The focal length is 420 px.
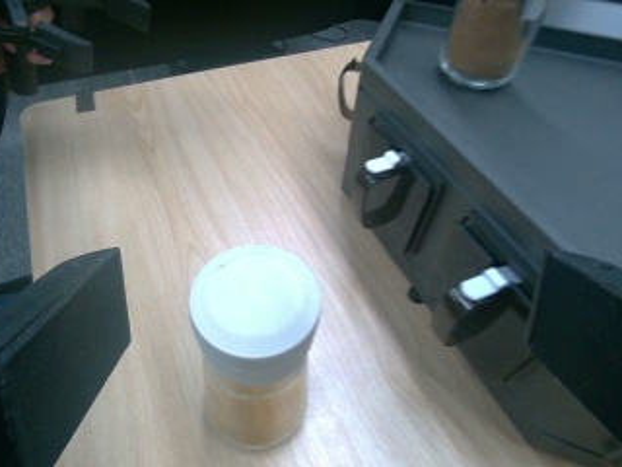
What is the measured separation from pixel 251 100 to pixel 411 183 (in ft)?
1.00

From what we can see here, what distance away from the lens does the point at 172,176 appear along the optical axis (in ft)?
1.45

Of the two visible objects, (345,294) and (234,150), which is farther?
(234,150)

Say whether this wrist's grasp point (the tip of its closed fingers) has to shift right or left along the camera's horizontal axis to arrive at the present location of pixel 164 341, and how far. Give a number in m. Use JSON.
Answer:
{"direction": "left", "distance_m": 0.119}

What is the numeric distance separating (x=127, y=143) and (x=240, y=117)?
0.14 metres

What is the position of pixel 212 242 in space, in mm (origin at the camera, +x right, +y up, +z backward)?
(-92, -8, -392)

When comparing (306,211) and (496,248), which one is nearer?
(496,248)

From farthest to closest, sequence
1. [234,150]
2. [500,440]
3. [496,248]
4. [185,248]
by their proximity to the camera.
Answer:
[234,150]
[185,248]
[500,440]
[496,248]

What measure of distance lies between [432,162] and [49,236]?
341 millimetres

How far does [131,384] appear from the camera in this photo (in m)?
0.31

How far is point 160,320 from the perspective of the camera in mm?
340

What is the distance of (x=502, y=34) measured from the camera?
0.31m

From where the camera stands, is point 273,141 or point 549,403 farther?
point 273,141

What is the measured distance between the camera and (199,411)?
0.30 meters

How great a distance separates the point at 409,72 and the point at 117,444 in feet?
1.18

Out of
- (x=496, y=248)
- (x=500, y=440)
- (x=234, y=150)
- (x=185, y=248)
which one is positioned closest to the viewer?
(x=496, y=248)

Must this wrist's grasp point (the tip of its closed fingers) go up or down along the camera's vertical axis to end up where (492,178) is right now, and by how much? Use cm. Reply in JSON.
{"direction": "up", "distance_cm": 4.0}

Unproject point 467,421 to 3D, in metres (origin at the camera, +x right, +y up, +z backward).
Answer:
(0.117, -0.141, -0.322)

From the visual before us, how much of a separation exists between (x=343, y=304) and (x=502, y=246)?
148 millimetres

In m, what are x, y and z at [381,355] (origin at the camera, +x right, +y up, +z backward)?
(0.057, -0.098, -0.344)

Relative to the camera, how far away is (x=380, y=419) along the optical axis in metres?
0.32

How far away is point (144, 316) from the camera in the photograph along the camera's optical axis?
0.34 meters

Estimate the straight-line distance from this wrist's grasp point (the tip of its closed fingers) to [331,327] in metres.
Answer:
0.25

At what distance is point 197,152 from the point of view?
0.47 meters

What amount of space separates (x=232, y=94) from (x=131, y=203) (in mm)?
218

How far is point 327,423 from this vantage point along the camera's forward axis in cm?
31.0

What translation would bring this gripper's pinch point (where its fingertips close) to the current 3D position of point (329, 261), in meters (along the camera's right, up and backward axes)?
(0.013, -0.019, -0.279)
